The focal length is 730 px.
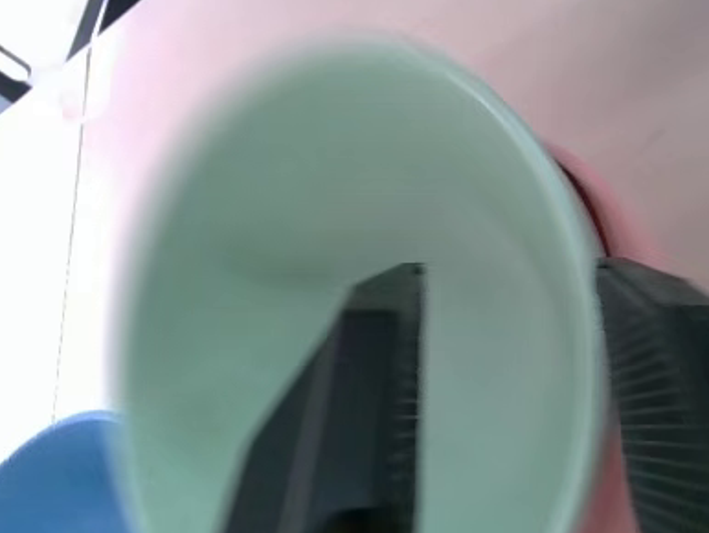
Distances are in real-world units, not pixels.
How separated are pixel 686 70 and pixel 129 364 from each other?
176 millimetres

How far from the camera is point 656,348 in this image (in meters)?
0.072

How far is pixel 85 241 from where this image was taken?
1.381 feet

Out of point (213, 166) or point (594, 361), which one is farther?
point (213, 166)

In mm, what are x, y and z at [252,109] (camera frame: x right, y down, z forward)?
(-21, -32, 151)

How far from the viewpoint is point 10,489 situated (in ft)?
0.911

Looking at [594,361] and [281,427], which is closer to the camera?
[281,427]

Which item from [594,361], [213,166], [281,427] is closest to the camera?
[281,427]

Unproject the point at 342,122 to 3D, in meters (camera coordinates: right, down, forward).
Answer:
(-0.002, -0.029, 0.145)

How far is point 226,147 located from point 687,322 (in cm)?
10.7

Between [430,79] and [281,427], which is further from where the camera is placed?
[430,79]

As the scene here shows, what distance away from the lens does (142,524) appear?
156 mm

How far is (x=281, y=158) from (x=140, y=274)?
0.131 feet

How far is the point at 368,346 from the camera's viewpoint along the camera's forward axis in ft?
0.241

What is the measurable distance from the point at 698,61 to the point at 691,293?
0.162 m

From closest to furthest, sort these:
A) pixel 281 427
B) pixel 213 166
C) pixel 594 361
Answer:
pixel 281 427, pixel 594 361, pixel 213 166

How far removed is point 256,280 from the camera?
0.169 metres

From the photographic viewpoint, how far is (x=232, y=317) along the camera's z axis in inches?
6.66

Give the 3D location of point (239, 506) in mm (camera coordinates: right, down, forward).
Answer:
(-10, 21, 67)

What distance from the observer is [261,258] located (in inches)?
6.52

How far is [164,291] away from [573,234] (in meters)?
0.091

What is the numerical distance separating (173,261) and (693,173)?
0.138 m

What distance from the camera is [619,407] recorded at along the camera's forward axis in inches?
3.47
